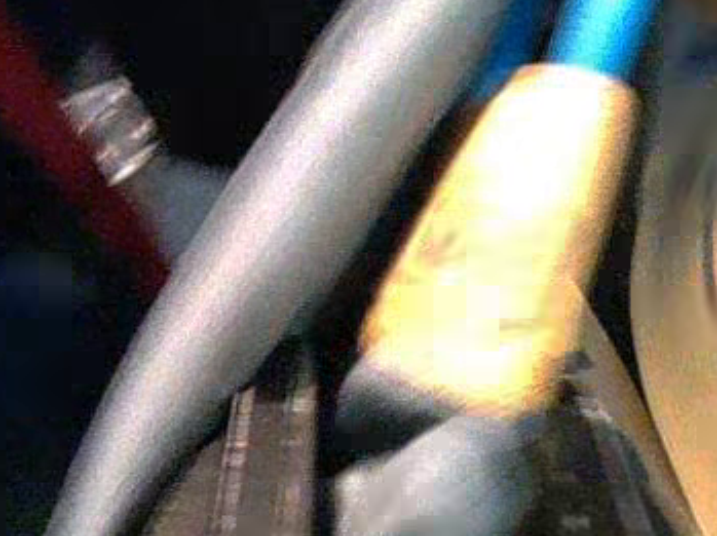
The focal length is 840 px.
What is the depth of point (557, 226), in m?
0.08
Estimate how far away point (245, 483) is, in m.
0.07
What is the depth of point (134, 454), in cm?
7.1
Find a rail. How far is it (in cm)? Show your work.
Location: (356, 173)
Edge pixels: (220, 195), (345, 267)
Size in the image = √((345 − 220)² + (267 − 195)²) = 144 px
Physical size ≈ 1.4 cm
Distance = focal length × physical size / size in the image = 840 × 1.4 / 144 = 8.2 cm
